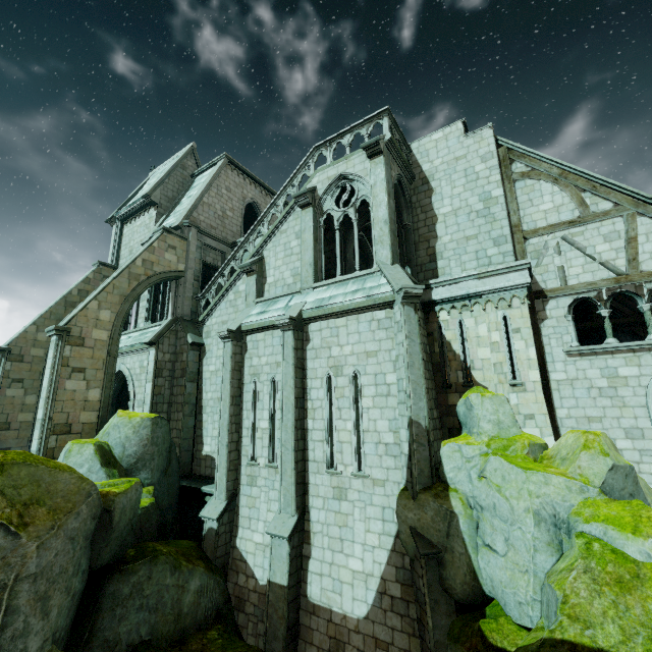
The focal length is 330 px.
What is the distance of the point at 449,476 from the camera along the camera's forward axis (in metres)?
8.15

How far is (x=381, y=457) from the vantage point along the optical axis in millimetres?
9266

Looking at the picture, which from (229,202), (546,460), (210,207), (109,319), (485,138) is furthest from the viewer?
(229,202)

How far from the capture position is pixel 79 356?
42.0 feet

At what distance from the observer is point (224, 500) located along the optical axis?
453 inches

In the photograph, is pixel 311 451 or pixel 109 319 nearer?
pixel 311 451

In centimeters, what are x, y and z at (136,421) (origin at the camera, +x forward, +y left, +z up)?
(1220, 711, -356)

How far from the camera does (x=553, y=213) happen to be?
38.5 ft

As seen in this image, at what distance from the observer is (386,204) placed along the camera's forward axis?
11.5 metres

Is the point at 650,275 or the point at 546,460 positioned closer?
the point at 546,460

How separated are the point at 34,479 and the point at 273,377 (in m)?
6.84

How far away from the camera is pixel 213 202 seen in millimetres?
19984

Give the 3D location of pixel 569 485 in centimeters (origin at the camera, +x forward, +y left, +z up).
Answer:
(601, -450, -294)

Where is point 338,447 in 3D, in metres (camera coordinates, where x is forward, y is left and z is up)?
(10.06, -0.39, -3.76)

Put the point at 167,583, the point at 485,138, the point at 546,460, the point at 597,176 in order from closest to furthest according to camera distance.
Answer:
the point at 546,460 → the point at 167,583 → the point at 597,176 → the point at 485,138

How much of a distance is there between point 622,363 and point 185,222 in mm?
19580

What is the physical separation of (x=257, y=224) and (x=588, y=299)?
44.2ft

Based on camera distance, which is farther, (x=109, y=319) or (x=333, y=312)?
(x=109, y=319)

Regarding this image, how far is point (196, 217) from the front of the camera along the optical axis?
61.4 feet

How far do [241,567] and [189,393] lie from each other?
7675 millimetres

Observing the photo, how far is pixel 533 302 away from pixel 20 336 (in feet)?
77.2

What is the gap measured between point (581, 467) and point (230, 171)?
23.0m

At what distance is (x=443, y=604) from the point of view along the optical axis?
7.42m
